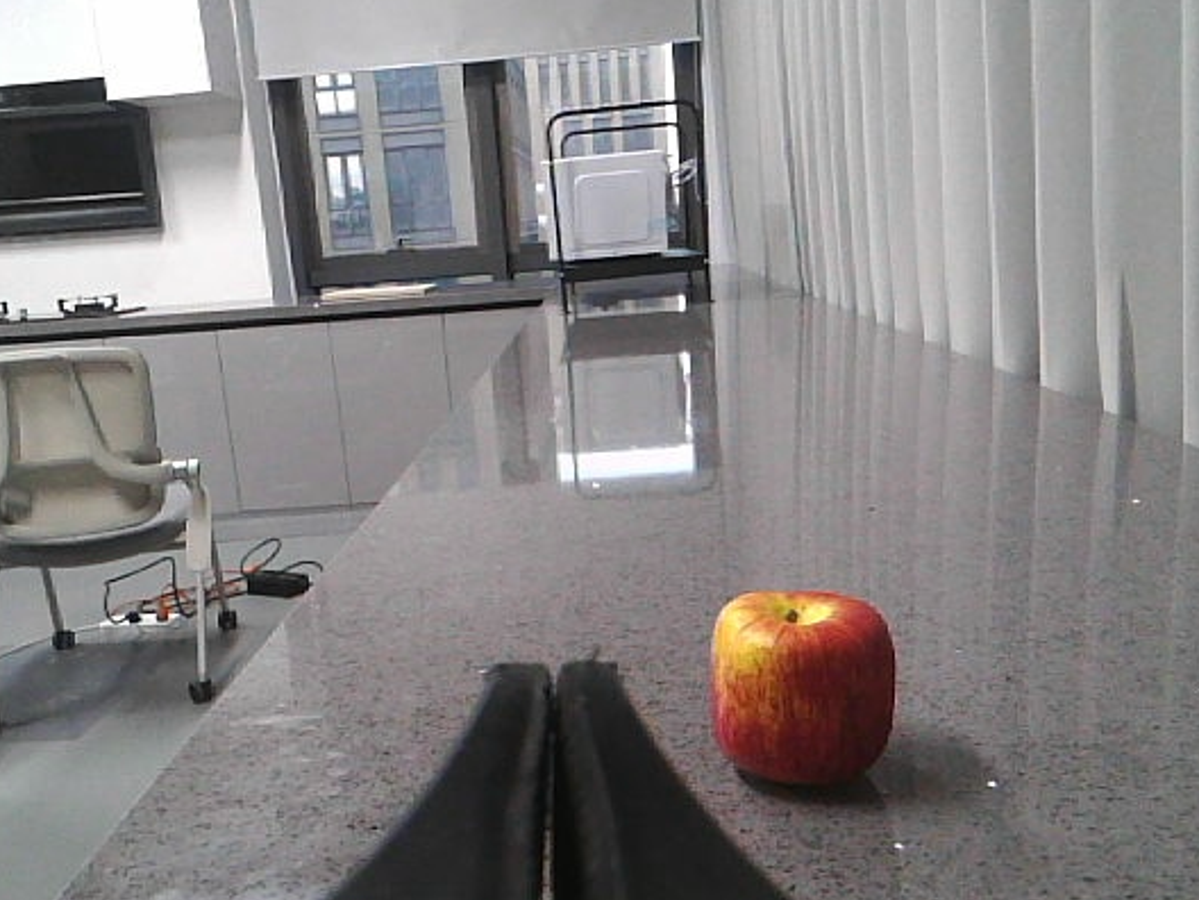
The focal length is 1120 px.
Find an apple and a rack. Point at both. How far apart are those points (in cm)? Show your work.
Apple: pixel (805, 682), depth ≈ 38.4 cm
Rack: pixel (625, 264), depth ≈ 256.7 cm
Gap across the image ≈ 53.6 cm
Depth gap = 256.7 - 38.4 = 218.3 cm
Straight-line distance = √(gap across the image² + depth gap²) = √(53.6² + 218.3²) = 224.8 cm
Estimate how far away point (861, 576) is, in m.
0.63
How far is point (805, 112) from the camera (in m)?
2.29
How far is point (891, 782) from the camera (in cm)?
40.5
